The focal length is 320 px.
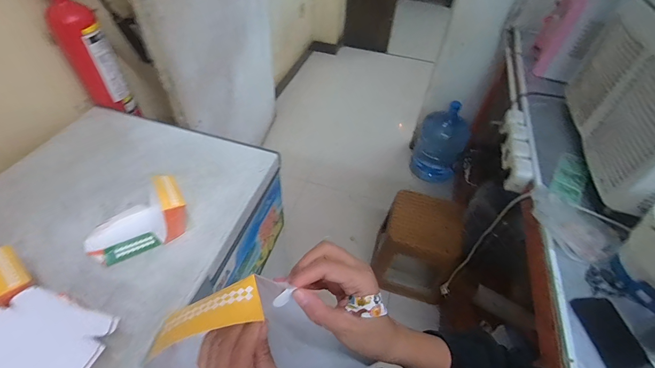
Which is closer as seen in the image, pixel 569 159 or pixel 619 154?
pixel 619 154

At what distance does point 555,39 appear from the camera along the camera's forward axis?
128.7 centimetres

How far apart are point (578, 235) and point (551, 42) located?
0.96m

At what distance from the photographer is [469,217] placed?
1.38 metres

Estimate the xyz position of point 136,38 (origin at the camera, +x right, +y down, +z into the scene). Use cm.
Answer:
(-58.9, -44.7, 99.1)

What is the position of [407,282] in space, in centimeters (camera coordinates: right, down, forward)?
(36.3, 44.8, 148.3)

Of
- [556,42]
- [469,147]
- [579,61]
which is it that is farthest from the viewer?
[469,147]

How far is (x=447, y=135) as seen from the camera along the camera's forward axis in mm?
1791

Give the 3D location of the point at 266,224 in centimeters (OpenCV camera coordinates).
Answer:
(-17.9, 12.0, 95.3)

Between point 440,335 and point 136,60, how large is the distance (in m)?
1.17

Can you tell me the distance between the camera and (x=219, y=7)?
1444 millimetres

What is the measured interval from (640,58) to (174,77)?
128.0 centimetres

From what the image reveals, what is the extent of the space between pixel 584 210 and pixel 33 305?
3.634 ft

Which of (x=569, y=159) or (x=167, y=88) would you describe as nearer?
(x=569, y=159)

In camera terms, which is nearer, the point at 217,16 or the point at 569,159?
the point at 569,159

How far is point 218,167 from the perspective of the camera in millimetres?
824

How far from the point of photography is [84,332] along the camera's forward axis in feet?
1.58

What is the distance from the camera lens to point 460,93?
197.0 cm

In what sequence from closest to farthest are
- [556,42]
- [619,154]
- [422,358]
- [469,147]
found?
1. [422,358]
2. [619,154]
3. [556,42]
4. [469,147]

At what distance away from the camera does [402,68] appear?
2.76m

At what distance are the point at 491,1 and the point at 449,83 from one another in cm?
51.8

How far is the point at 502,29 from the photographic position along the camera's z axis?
1572 mm

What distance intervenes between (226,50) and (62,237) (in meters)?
1.16
